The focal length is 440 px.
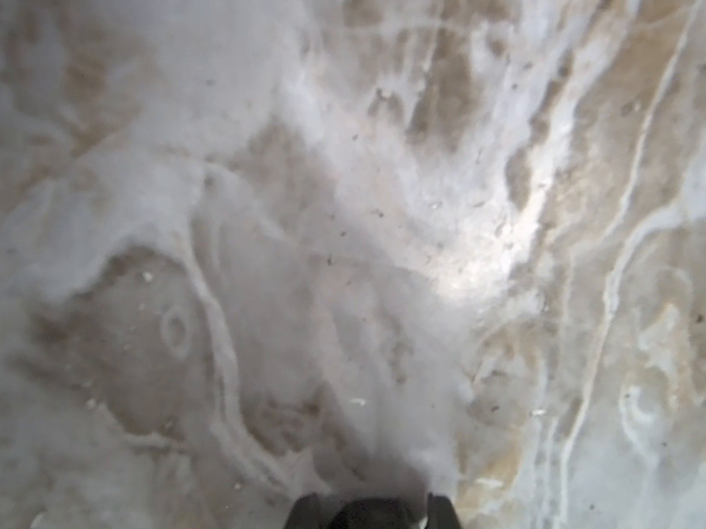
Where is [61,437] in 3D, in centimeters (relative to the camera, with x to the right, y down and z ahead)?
(-5.5, 3.1, 8.8)

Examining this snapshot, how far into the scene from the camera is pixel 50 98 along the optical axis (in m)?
0.070

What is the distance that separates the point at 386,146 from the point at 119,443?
0.239 ft

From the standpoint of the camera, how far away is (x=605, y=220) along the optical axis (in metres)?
0.082

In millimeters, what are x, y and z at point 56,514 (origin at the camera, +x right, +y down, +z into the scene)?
(-59, 47, 93)

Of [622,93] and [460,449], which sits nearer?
[622,93]

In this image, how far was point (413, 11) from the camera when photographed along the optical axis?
0.069 metres

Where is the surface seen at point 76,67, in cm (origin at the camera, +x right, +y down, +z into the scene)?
(-4.0, -2.7, 6.9)

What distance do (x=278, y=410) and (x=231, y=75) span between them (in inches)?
2.25

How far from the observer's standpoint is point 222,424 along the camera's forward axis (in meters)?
0.089

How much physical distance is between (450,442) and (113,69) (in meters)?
0.088

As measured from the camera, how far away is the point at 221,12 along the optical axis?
6.8 centimetres

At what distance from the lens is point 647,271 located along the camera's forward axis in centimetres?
8.6

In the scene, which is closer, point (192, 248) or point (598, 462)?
point (192, 248)

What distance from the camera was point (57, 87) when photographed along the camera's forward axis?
70 millimetres

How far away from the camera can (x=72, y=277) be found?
79 mm

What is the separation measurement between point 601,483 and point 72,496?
0.115m

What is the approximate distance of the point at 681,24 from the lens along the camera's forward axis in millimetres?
72

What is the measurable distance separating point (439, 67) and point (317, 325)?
4.7 cm

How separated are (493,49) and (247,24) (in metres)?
0.039
